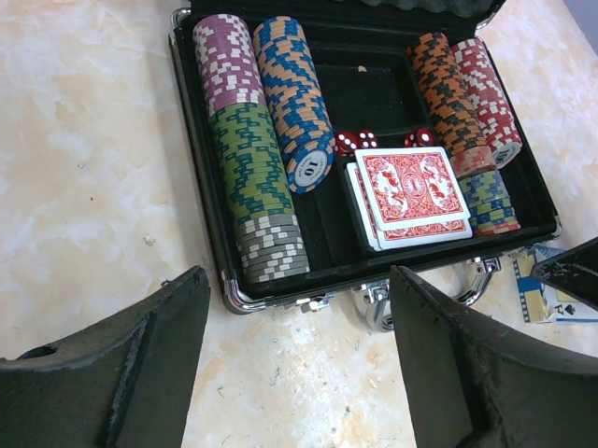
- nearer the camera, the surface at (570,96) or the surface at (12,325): The surface at (12,325).
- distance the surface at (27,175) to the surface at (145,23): 141 mm.
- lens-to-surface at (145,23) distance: 295 mm.
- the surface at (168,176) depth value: 265 mm.
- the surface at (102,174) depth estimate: 250 mm.
